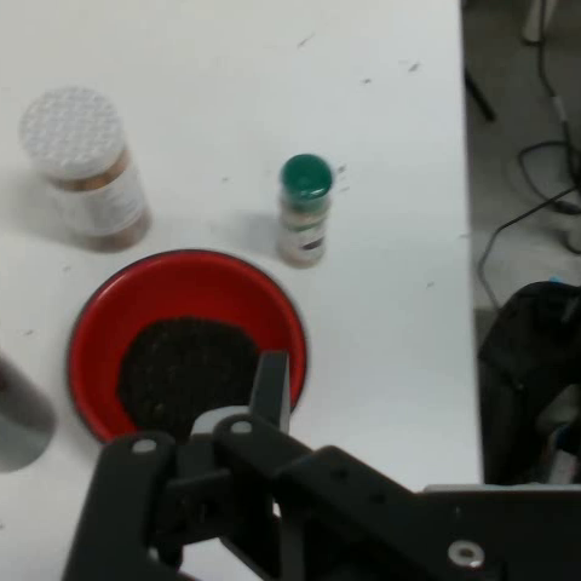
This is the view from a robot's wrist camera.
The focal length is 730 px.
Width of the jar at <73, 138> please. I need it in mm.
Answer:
55
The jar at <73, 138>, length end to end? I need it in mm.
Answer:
126
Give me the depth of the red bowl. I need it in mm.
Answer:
518
